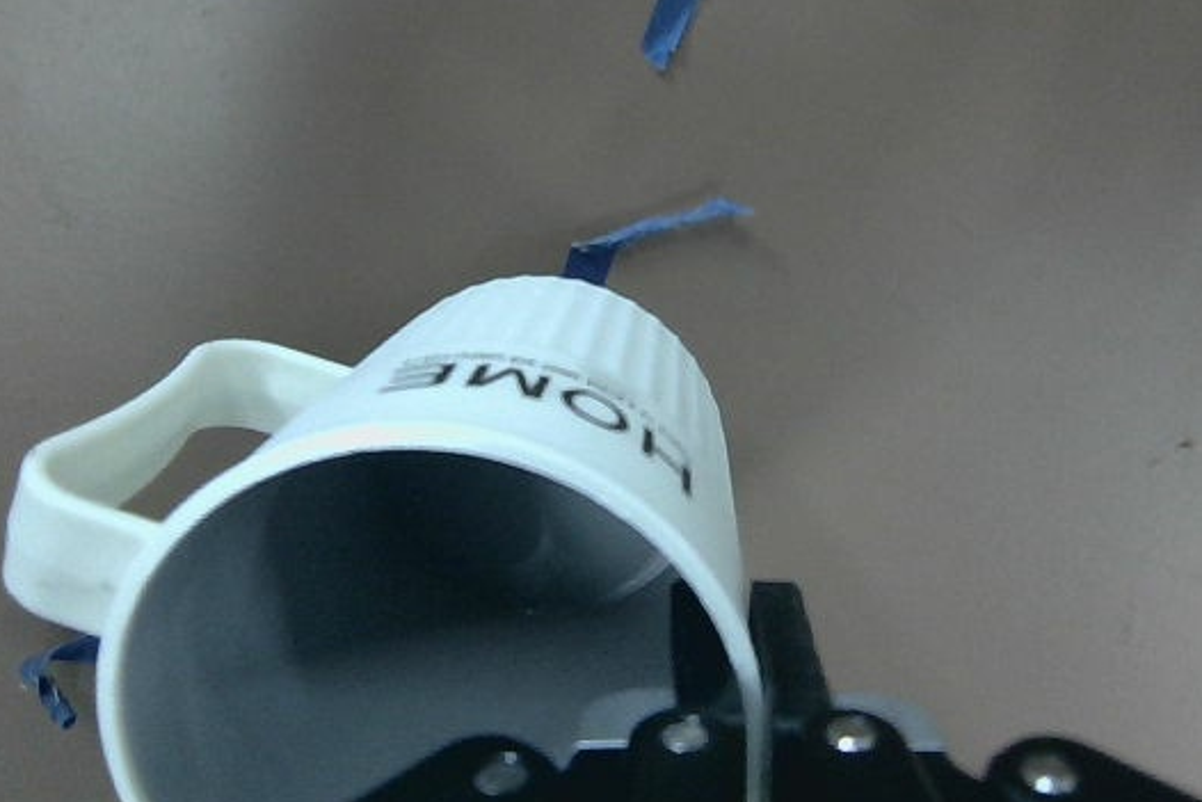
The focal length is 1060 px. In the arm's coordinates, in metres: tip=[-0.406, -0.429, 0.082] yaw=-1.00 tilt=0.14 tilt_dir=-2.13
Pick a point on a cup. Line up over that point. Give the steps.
Cup: pixel (439, 563)
Spot straight below the gripper: (682, 425)
Offset right in the image ≈ -0.054 m
Offset up in the image ≈ -0.020 m
Image right, in the arm's axes = (cos(yaw), sin(yaw)) = (cos(-1.00), sin(-1.00)) = (0.540, -0.841)
Image up, in the arm's axes = (-sin(yaw), cos(yaw)) = (0.841, 0.540)
Move = offset right · image right + offset up · image up = -0.054 · (0.540, -0.841) + (-0.020) · (0.841, 0.540) = (-0.046, 0.035) m
Goal = tip + move = (-0.406, -0.429) + (-0.046, 0.035) = (-0.452, -0.394) m
Length of the move = √((-0.046)² + 0.035²) = 0.058 m
Already lined up (within 0.02 m)? 0.058 ≥ 0.02, so no
